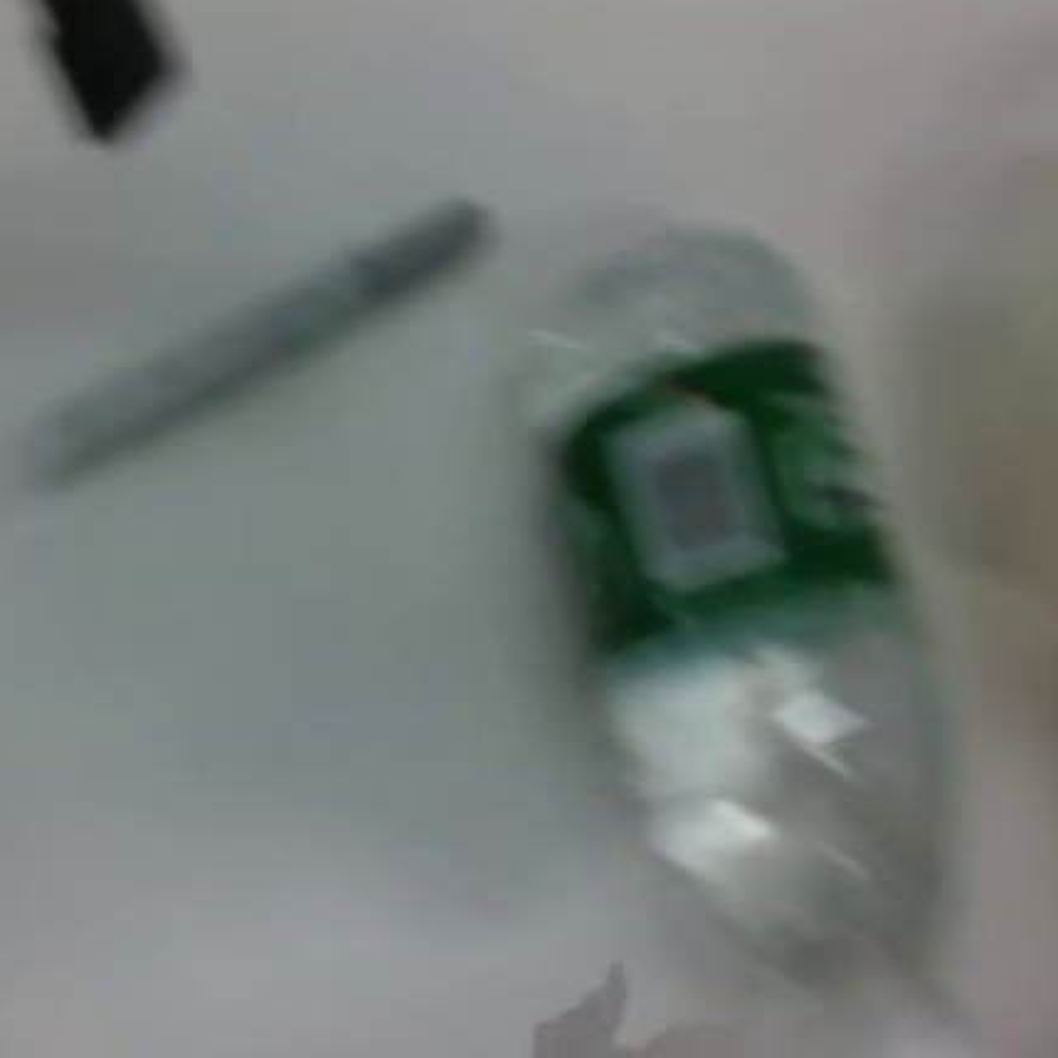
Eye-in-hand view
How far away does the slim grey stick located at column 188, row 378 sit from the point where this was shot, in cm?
32.5
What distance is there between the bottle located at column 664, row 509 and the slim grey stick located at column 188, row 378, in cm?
10.8
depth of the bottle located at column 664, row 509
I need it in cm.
28.3
